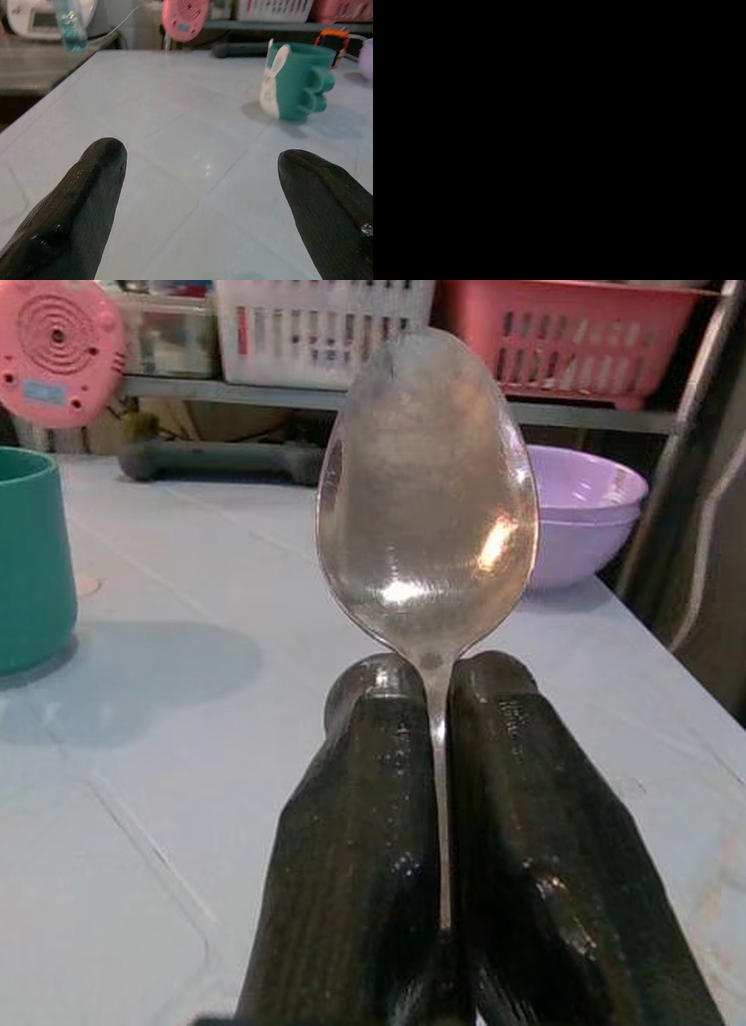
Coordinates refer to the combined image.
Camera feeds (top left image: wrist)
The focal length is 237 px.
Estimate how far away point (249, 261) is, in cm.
16.1
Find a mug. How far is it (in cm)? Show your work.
Pixel: (298, 81)
Edges: (263, 76), (331, 88)
Size in the image = √((331 − 263)² + (88 − 76)²) = 69 px
Physical size ≈ 8.3 cm
Distance = focal length × physical size / size in the image = 237 × 8.3 / 69 = 28.5 cm
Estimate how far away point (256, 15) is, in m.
0.675
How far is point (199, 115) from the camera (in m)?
0.343
